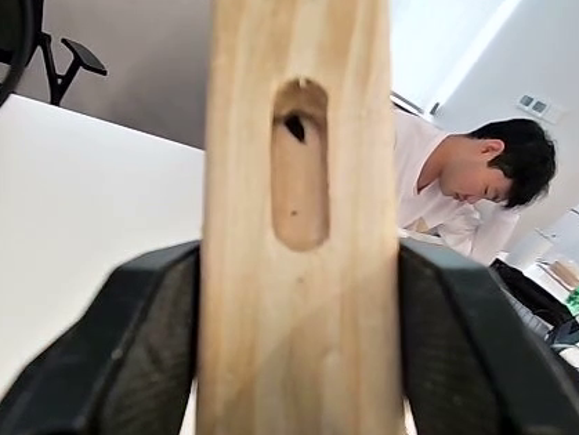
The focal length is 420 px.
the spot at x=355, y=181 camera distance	9 cm
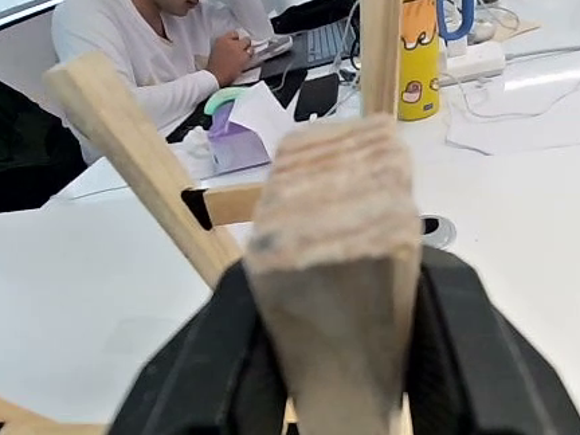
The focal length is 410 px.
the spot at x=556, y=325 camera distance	25 cm
